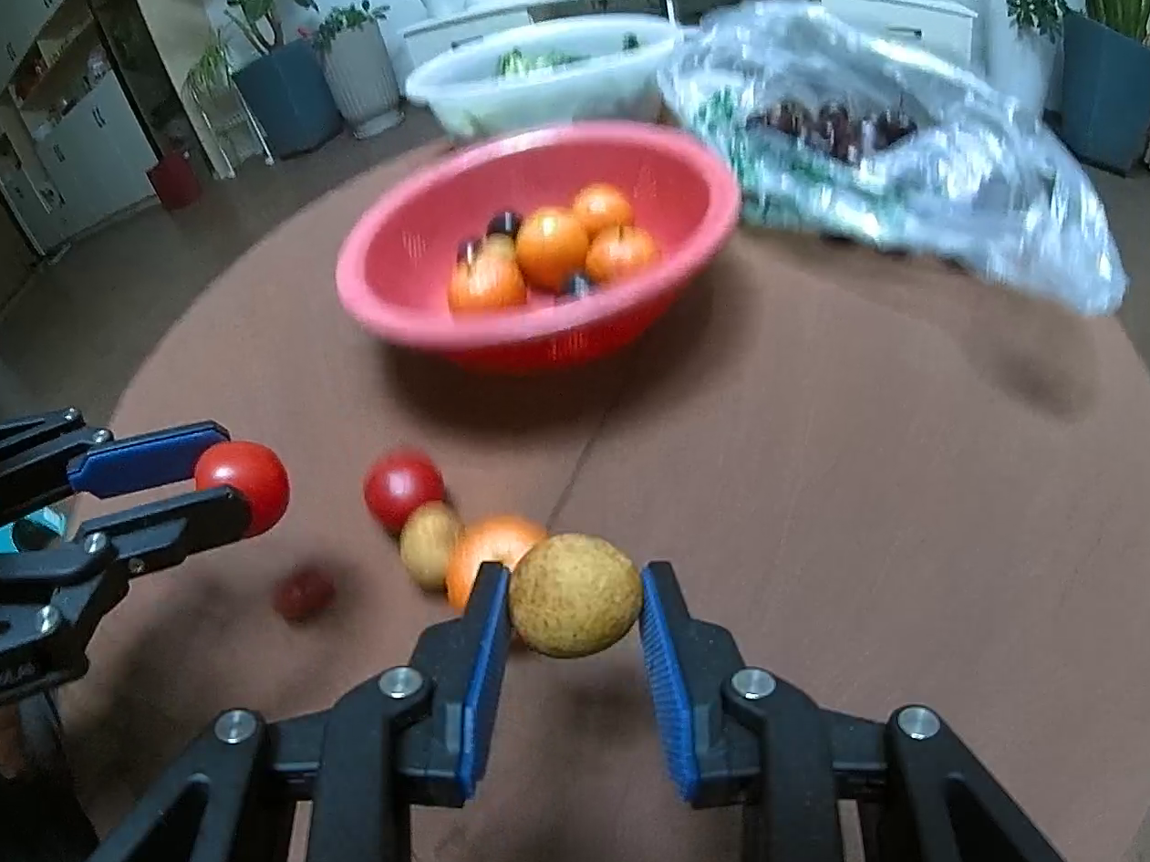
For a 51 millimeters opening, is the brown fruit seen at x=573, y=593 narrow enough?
yes
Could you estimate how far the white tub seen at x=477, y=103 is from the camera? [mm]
It's 338 millimeters away.
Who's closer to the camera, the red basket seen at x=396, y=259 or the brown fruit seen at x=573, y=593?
Closer: the brown fruit
